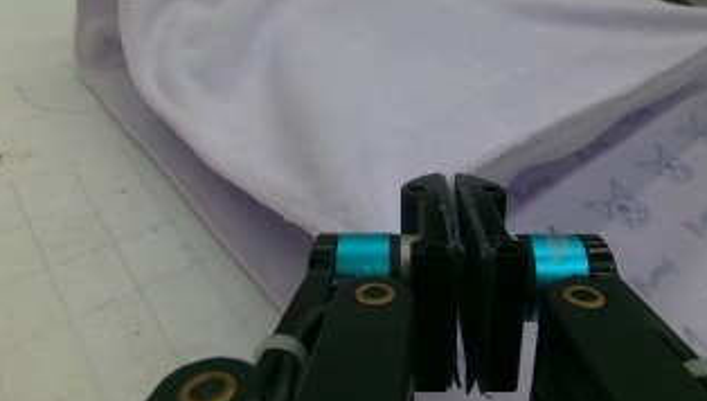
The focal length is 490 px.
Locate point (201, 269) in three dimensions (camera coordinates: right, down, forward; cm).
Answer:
(-5.1, 2.3, 17.3)

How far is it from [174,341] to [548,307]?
11.9 centimetres

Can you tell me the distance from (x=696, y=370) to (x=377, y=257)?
4.9 centimetres

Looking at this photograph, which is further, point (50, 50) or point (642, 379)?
point (50, 50)

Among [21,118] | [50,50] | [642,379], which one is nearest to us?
[642,379]

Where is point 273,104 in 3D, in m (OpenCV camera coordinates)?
(-0.034, -0.041, 0.213)

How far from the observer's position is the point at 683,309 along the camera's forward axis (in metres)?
0.175

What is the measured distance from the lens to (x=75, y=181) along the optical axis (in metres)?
0.198

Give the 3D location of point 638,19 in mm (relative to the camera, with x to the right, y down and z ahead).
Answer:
(207, -132, 334)

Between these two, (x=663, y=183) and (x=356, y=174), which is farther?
(x=663, y=183)

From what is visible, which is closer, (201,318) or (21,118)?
(201,318)

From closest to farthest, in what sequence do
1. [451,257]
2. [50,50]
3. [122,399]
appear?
[451,257], [122,399], [50,50]

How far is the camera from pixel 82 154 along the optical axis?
210 millimetres

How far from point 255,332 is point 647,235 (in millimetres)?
168

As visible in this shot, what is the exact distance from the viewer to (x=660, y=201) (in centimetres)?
22.1

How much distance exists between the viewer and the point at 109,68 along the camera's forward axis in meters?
0.245

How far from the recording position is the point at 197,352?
15.0 centimetres

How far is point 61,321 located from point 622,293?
0.154 metres

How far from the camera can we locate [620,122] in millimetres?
269

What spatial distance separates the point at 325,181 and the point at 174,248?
58 mm

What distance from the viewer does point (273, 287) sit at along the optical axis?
0.168 meters

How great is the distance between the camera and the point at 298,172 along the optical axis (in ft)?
0.609

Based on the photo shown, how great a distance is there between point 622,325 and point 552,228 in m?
0.147
